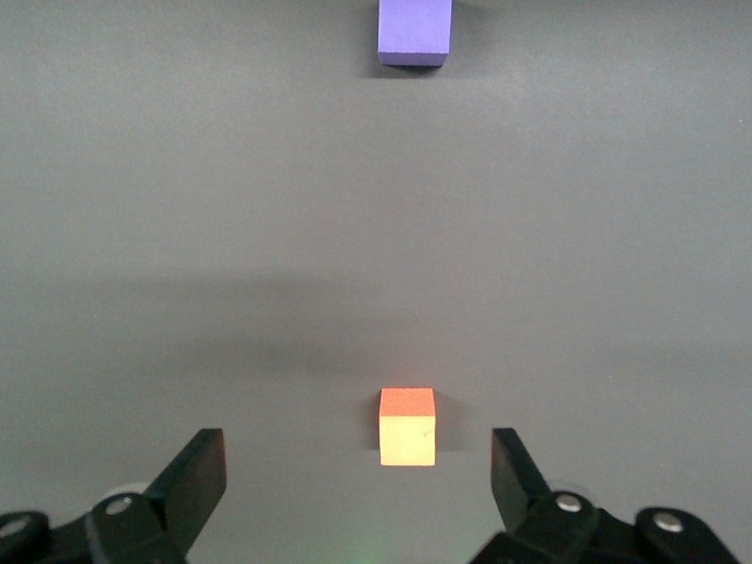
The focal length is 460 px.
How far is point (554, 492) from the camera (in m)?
0.11
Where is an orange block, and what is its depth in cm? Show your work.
Pixel: (405, 410)
Opposite edges: (407, 388), (407, 464)
Size in the image = 464 - 388 = 76 px
True size ≈ 8.3 cm
Depth = focal length * true size / size in the image = 460 * 8.3 / 76 = 50.2 cm
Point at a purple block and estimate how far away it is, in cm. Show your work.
Pixel: (414, 26)
Opposite edges: (378, 31), (449, 33)
Size in the image = sqrt((449 - 378)^2 + (33 - 31)^2) = 71 px
True size ≈ 6.0 cm
Depth = focal length * true size / size in the image = 460 * 6.0 / 71 = 38.9 cm
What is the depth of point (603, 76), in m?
0.44
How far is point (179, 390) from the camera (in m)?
0.56
